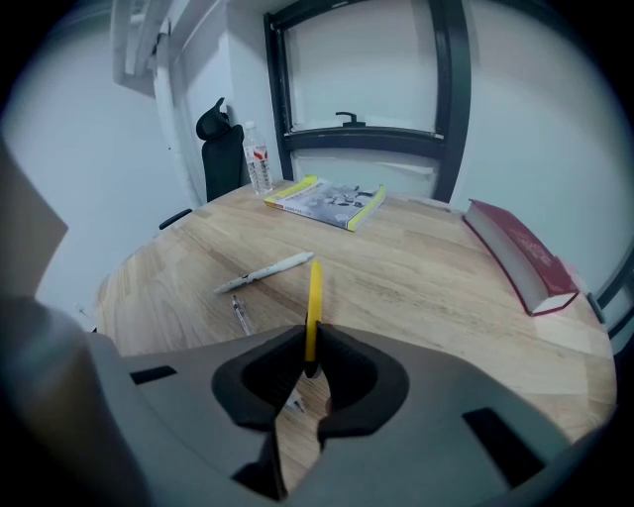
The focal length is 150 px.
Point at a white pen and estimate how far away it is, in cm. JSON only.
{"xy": [265, 271], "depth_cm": 19.3}
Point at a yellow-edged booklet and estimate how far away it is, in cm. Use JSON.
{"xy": [327, 201], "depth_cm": 33.3}
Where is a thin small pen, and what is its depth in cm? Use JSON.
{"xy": [241, 315], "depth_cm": 15.3}
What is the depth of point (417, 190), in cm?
63.2
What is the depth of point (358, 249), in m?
0.224
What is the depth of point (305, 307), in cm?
15.8
